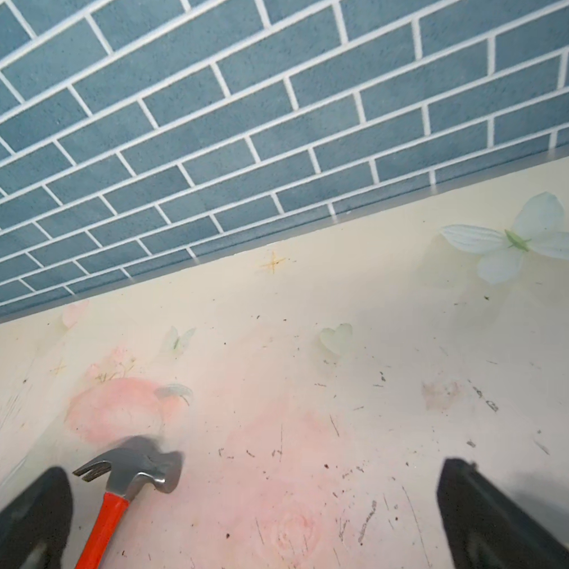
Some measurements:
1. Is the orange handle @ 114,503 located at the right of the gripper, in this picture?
no
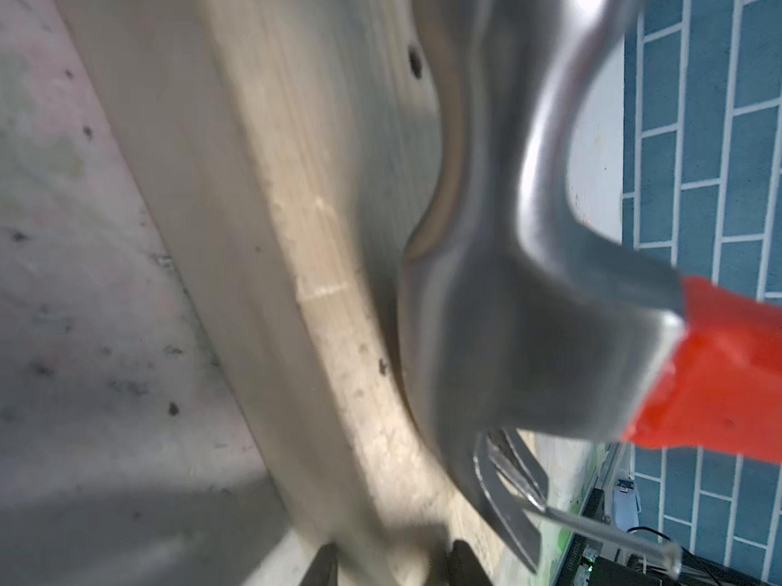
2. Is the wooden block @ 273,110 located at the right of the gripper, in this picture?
no
